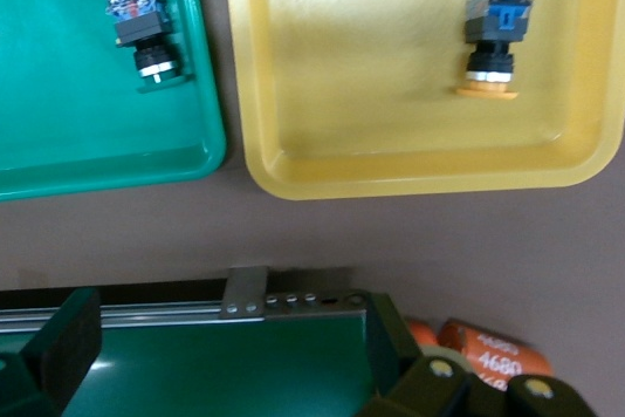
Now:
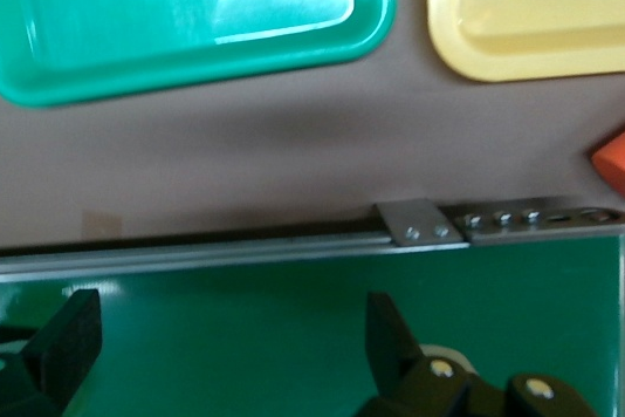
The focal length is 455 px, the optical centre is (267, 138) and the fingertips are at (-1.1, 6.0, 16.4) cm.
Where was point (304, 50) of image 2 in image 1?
[162, 174]
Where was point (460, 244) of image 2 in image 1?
[259, 318]
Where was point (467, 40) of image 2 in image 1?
[274, 172]
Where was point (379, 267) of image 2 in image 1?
[206, 333]
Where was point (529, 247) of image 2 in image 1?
[303, 323]
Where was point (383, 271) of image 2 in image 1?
[208, 336]
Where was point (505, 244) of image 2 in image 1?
[286, 320]
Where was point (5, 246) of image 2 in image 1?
out of view
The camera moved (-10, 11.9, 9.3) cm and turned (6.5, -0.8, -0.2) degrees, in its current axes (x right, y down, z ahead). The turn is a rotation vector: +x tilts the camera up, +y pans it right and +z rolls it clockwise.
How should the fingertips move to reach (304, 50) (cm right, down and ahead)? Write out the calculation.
Same point in image 1: (162, 174)
Lens distortion: small
With the camera's turn undone = (162, 174) rotated by (-6.5, 0.8, 0.2) degrees = (167, 226)
Disparity in y = 226 - 50 = 176 px
Pixels from centre = 226 - 138 = 88 px
Depth = (focal length × move down - pixels from centre × move ahead) / disparity = (455 × 11.9 - 88 × 9.3) / 176 = (5414.5 - 818.4) / 176 = 4596.1 / 176 = 26.1 cm
Right of the camera = (x - centre x) × depth / focal length = (304 - 267) × 26.1 / 455 = 2.1 cm
Down from the camera = (y - centre y) × depth / focal length = (50 - 138) × 26.1 / 455 = -5.0 cm
Offset = (right, down, depth) - fingertips = (2.1, -5.0, 26.1) - (-1.1, 6.0, 16.4) = (3.2, -11.0, 9.7) cm
Between the fingers? no
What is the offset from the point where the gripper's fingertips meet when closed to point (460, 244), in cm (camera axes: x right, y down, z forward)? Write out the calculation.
Same point in image 1: (259, 318)
Lens distortion: small
With the camera's turn undone = (259, 318) rotated by (-6.5, 0.8, 0.2) degrees = (264, 381)
Disparity in x = 264 - 460 = -196 px
Pixels from centre = 264 - 267 = -3 px
Depth = (focal length × move right - pixels from centre × move ahead) / disparity = (455 × (-10) - (-3) × 9.3) / (-196) = (-4550 - (-27.9)) / (-196) = -4522.1 / (-196) = 23.1 cm
Right of the camera = (x - centre x) × depth / focal length = (460 - 267) × 23.1 / 455 = 9.8 cm
Down from the camera = (y - centre y) × depth / focal length = (244 - 138) × 23.1 / 455 = 5.4 cm
Offset = (right, down, depth) - fingertips = (9.8, 5.4, 23.1) - (-1.1, 6.0, 16.4) = (10.9, -0.6, 6.7) cm
Between the fingers? no
